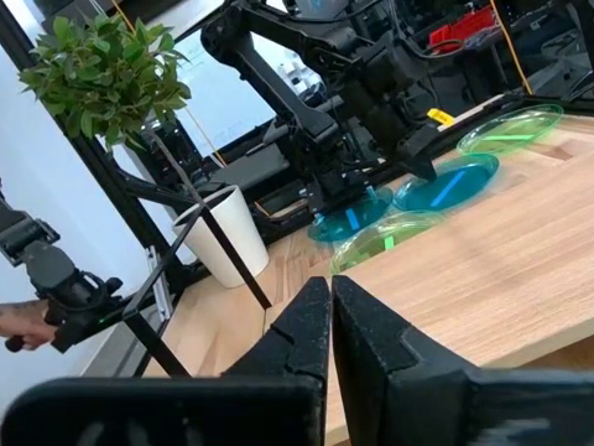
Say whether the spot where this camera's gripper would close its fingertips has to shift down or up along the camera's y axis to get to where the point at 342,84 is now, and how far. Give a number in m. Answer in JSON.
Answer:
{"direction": "up", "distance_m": 0.216}

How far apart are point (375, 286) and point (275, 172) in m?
0.76

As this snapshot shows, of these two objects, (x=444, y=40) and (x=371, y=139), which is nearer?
(x=371, y=139)

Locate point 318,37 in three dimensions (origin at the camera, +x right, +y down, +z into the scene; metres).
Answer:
(0.031, -0.264, 0.576)

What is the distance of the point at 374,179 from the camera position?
2.483 feet

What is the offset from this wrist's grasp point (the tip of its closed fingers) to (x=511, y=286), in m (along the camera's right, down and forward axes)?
(0.144, 0.026, 0.179)

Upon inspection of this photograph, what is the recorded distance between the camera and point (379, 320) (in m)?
0.08

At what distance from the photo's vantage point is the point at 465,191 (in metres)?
0.55

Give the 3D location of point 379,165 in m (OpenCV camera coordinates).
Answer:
(0.160, -0.112, 0.788)

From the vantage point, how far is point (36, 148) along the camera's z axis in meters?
1.45

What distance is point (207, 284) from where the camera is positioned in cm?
75.7

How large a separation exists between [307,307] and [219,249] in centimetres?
57.2

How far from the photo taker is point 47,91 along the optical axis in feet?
1.82

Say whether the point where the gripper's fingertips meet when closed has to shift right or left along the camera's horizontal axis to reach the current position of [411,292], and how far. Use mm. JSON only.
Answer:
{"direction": "right", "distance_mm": 87}

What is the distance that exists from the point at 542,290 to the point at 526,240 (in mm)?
65

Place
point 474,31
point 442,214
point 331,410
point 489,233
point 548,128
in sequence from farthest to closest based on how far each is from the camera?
point 474,31 → point 548,128 → point 442,214 → point 489,233 → point 331,410

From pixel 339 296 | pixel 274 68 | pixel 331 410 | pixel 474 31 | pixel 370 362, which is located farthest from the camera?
pixel 474 31

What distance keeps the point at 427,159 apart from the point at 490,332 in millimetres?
404

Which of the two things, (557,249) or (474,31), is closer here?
(557,249)

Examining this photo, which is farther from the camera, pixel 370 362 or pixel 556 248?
pixel 556 248

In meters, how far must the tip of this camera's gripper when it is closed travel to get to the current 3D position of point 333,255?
0.48

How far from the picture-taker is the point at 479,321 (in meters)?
0.28

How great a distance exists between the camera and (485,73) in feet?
9.61

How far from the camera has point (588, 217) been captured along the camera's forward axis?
310 millimetres

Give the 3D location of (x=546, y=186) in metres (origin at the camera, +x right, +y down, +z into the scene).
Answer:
(0.234, -0.034, 0.379)

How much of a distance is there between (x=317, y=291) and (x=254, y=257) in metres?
0.58

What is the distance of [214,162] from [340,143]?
2738 millimetres
